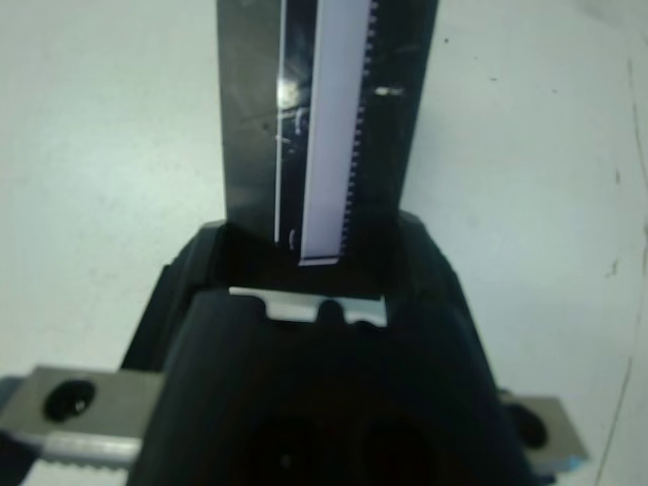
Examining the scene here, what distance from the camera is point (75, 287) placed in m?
0.124

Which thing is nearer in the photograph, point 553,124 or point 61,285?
point 61,285

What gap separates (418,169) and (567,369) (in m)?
0.123

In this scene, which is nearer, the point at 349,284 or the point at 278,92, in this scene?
the point at 278,92

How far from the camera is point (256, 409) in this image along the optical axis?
0.138 feet

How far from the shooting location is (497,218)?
14.7cm

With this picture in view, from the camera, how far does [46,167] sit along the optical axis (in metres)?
0.127

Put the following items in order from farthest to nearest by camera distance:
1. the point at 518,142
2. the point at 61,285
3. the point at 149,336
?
the point at 518,142 > the point at 61,285 > the point at 149,336

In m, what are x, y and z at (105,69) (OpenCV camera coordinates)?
(-0.090, -0.079, 0.133)

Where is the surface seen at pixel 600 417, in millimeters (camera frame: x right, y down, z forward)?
(149, 88, 145)

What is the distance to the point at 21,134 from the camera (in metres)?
0.127

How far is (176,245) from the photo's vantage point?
0.131 m

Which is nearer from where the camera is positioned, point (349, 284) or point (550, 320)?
point (349, 284)

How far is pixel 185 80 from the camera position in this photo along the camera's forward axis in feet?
0.450

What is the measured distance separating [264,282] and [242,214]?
0.025 meters

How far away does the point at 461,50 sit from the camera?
153 millimetres

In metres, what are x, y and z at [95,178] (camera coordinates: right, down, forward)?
(-0.091, -0.029, 0.129)

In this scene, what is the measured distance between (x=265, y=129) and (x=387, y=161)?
3.6 cm

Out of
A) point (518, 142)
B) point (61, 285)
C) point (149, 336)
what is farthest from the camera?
point (518, 142)

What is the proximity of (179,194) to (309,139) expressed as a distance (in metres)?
0.075

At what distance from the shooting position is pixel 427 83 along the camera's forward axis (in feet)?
0.490

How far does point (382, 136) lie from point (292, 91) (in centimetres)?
2.8

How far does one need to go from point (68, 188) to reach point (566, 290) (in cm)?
23.8
